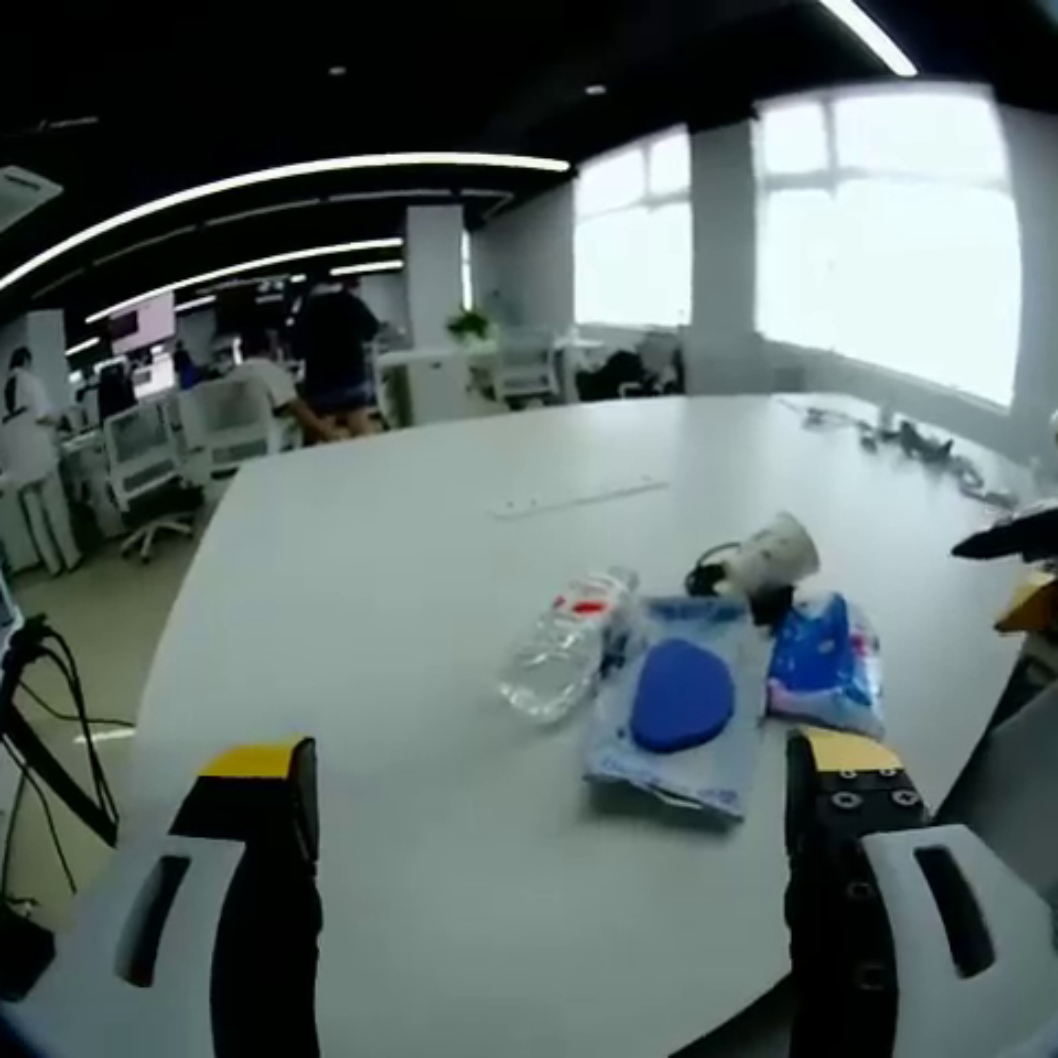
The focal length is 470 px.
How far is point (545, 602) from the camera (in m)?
0.451
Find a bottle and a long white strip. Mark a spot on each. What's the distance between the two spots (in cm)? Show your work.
Bottle: at (552, 671), depth ≈ 34.9 cm
Long white strip: at (415, 155), depth ≈ 280.0 cm
Difference across the image ≈ 347.0 cm
Depth difference = 280.0 - 34.9 = 245.1 cm
Total distance = √(difference across the image² + depth difference²) = √(347.0² + 245.1²) = 424.8 cm
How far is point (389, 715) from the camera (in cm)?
32.5
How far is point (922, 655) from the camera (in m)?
0.330
